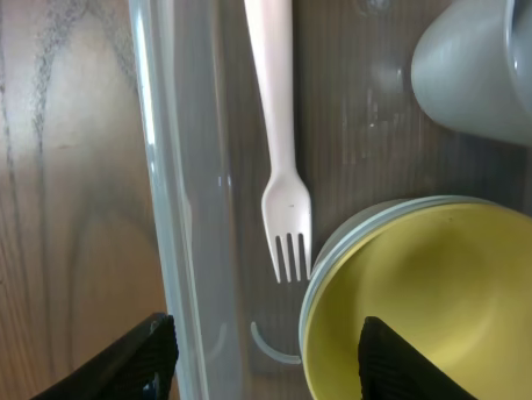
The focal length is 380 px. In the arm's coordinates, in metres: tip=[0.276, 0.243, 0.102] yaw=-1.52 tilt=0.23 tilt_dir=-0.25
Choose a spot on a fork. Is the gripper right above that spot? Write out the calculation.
Fork: pixel (285, 201)
Spot straight below the gripper: (249, 228)
Error right in the picture ≈ 0.018 m
Error up in the picture ≈ 0.016 m
Picture right, in the arm's axes = (cos(yaw), sin(yaw)) = (cos(-1.52), sin(-1.52)) = (0.051, -0.999)
Picture up, in the arm's axes = (-sin(yaw), cos(yaw)) = (0.999, 0.051)
Move = error right × picture right + error up × picture up = 0.018 × (0.051, -0.999) + 0.016 × (0.999, 0.051) = (0.017, -0.017) m
New position = tip + move = (0.276, 0.243) + (0.017, -0.017) = (0.293, 0.226) m
Length of the move = √(0.017² + (-0.017)²) = 0.024 m
Lined up (within 0.02 m)? 0.024 ≥ 0.02, so no
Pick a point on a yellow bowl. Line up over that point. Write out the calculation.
Yellow bowl: pixel (464, 272)
Spot straight below the gripper: (249, 228)
Error right in the picture ≈ 0.112 m
Error up in the picture ≈ -0.021 m
Picture right, in the arm's axes = (cos(yaw), sin(yaw)) = (cos(-1.52), sin(-1.52)) = (0.051, -0.999)
Picture up, in the arm's axes = (-sin(yaw), cos(yaw)) = (0.999, 0.051)
Move = error right × picture right + error up × picture up = 0.112 × (0.051, -0.999) + (-0.021) × (0.999, 0.051) = (-0.015, -0.113) m
New position = tip + move = (0.276, 0.243) + (-0.015, -0.113) = (0.261, 0.130) m
Length of the move = √((-0.015)² + (-0.113)²) = 0.114 m
Lined up before the move (within 0.02 m)? 0.114 ≥ 0.02, so no
